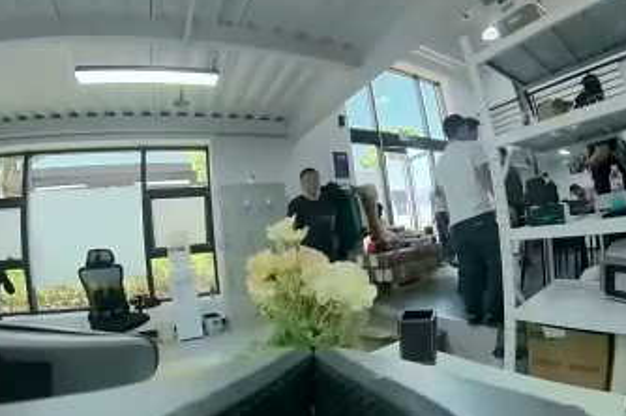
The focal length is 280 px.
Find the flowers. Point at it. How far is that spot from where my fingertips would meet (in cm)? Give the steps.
Where the fingertips would meet: at (297, 344), depth ≈ 10.7 cm
Flowers: at (308, 283), depth ≈ 27.1 cm
Ahead = object depth - fingertip depth = 27.1 - 10.7 = 16.4 cm
Right of the fingertips ≈ 0.0 cm
Down from the fingertips ≈ 1.7 cm
Distance = √(ahead² + right² + down²) = √(16.4² + 0.0² + 1.7²) = 16.5 cm
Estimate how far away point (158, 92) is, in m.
2.81
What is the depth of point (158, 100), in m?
2.97
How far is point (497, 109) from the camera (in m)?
5.62
